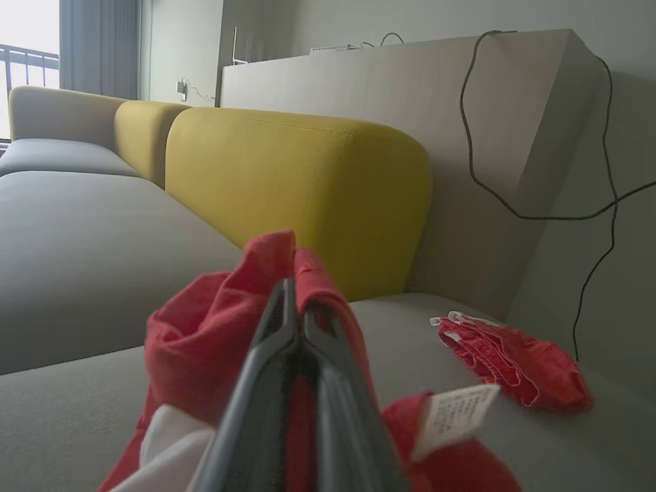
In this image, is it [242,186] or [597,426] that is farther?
[242,186]

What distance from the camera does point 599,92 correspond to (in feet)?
2.281

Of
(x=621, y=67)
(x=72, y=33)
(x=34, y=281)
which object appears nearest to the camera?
(x=34, y=281)

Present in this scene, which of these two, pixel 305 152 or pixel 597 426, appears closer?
pixel 597 426

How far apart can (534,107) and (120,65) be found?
2.957m

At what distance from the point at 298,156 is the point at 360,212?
0.168 meters

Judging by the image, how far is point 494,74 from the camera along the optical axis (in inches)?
26.05

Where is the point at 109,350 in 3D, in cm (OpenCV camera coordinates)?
(-31.4, 15.1, 45.3)

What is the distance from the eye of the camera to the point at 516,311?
2.698ft

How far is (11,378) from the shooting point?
11.02 inches

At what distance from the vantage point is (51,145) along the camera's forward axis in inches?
60.35

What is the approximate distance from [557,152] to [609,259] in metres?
0.233

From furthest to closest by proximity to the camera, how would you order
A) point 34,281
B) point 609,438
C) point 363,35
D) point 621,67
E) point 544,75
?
point 363,35, point 621,67, point 544,75, point 34,281, point 609,438

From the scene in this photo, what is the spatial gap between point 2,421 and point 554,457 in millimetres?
493

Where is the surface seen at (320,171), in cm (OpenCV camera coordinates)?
(-1.5, -13.8, 62.1)

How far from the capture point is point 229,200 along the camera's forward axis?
2.830ft

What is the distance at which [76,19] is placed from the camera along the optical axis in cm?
216.4

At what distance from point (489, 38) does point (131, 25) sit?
2.847m

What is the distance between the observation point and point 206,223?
89.9 cm

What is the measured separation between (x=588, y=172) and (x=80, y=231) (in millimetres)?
1045

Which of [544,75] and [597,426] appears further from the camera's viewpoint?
[544,75]

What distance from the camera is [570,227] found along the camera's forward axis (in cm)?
72.7

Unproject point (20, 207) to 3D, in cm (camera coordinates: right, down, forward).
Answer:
(-73.6, -9.2, 71.5)
